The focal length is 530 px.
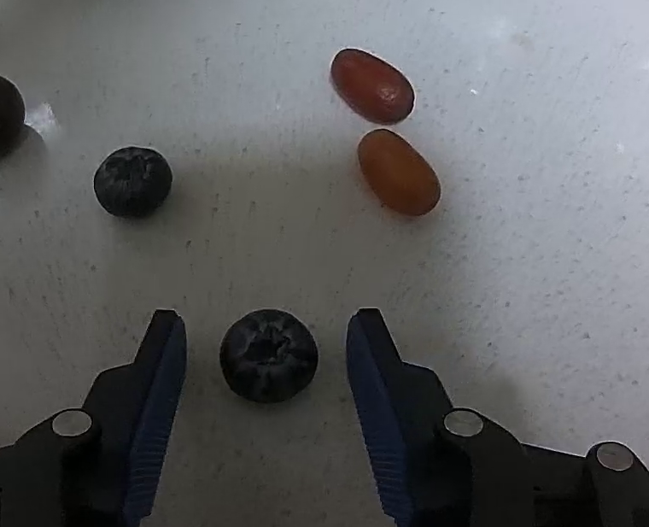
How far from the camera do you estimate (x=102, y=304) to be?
0.13 metres

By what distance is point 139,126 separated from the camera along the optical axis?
16.2 cm

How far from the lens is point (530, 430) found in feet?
0.41

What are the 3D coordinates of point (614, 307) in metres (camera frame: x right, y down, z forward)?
(0.088, 0.016, 0.143)

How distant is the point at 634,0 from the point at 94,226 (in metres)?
0.28

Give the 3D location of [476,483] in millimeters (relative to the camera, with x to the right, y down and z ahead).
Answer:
(22, 32, 69)

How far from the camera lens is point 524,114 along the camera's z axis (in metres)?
0.17

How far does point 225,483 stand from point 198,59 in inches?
5.65

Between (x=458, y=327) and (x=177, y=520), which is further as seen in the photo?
(x=458, y=327)

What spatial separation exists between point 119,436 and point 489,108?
6.19 inches

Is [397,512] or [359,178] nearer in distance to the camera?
[397,512]

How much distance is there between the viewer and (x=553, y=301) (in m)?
0.14

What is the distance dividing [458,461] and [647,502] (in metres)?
0.03

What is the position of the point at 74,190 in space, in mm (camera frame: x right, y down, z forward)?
(-77, -21, 149)

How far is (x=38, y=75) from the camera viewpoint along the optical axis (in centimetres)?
17.1

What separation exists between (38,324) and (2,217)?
1.62 inches

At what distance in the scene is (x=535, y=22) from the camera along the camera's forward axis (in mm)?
204

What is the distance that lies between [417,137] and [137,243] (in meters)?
0.09

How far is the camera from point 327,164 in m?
0.16

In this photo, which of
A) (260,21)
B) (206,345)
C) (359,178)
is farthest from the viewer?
(260,21)

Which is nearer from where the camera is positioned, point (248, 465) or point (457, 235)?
point (248, 465)

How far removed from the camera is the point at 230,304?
0.449ft

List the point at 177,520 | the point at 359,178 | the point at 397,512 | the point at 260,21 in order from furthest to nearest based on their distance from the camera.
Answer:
the point at 260,21 > the point at 359,178 > the point at 177,520 > the point at 397,512
